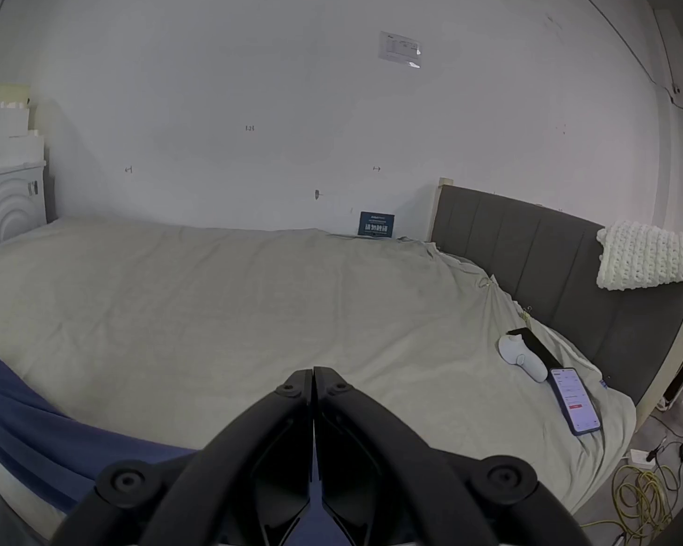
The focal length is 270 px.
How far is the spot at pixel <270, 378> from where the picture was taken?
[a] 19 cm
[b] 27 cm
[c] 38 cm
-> c
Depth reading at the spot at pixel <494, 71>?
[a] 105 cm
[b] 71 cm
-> a
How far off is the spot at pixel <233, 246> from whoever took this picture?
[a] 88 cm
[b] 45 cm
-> a
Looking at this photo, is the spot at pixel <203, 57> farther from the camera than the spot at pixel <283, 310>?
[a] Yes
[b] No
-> a
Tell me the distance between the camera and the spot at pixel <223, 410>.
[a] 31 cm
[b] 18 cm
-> a
